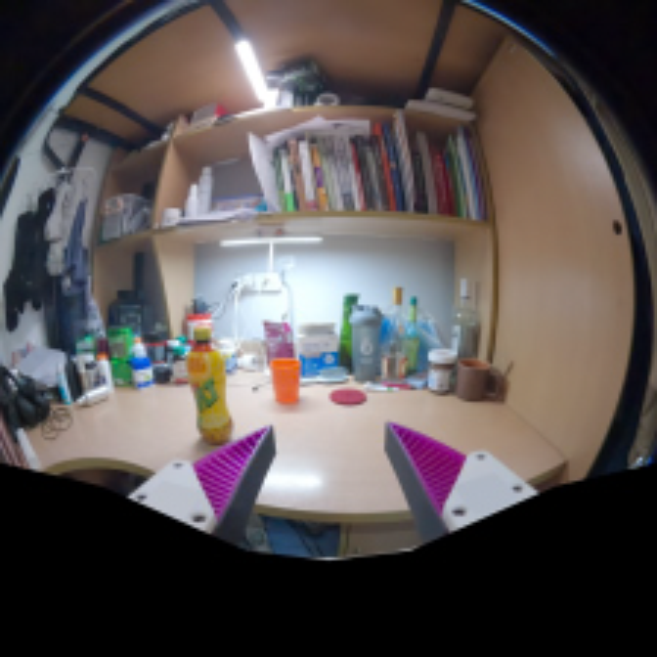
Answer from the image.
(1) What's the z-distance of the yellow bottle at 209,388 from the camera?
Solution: 37.6cm.
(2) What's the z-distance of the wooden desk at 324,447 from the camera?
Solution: 41.8cm.
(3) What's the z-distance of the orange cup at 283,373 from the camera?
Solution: 58.1cm.
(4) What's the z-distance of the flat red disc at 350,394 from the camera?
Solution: 64.8cm.
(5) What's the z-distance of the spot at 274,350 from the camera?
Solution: 84.9cm.
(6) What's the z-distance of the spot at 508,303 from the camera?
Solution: 54.0cm.
